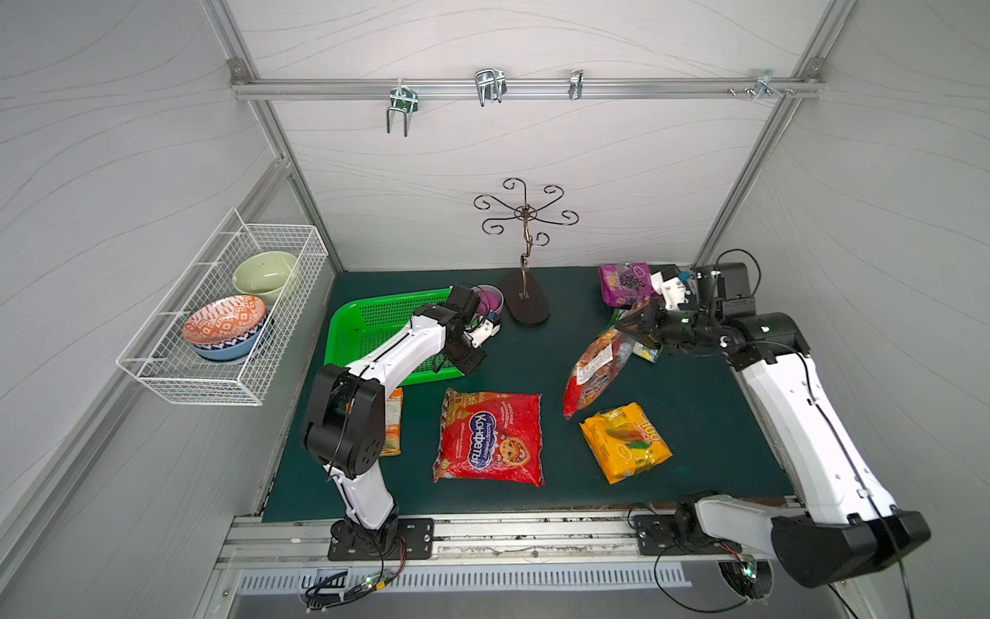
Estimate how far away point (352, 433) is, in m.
0.474
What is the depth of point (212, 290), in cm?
68.6
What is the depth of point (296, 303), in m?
0.703
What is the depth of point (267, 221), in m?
0.895
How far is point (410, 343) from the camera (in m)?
0.578
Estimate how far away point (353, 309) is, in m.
1.018
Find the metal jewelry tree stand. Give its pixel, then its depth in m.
(525, 295), 1.145 m
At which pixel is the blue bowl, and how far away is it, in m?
(236, 348), 0.580 m
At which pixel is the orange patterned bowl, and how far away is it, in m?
(218, 320), 0.643 m
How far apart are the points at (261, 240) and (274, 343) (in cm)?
28.1
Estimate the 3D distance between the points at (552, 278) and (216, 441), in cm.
93.7
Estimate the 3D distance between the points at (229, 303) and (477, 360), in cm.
46.1
